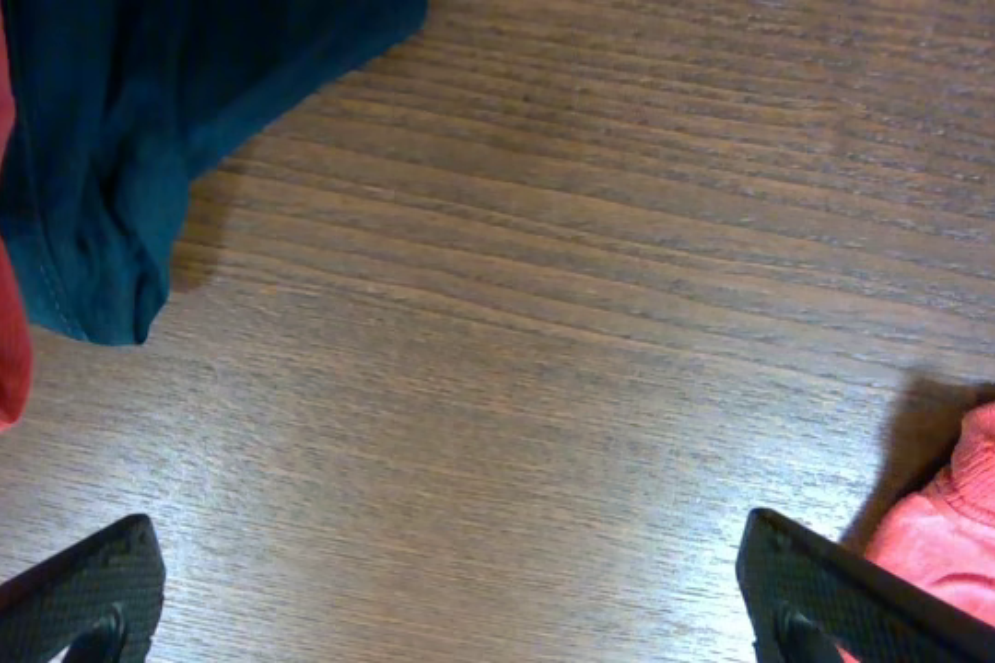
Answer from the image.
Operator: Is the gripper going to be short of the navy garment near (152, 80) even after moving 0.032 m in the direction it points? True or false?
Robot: True
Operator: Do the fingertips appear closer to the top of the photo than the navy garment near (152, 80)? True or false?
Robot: False.
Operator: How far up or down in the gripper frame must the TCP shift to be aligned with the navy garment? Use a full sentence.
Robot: In the eye-in-hand camera, the up/down gap between the gripper's aim and the navy garment is 0.065 m up.
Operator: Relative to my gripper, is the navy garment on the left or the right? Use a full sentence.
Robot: The side of the gripper that the navy garment is on is the left.
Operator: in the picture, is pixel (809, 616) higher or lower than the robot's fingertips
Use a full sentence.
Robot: Pixel (809, 616) is lower in the picture.
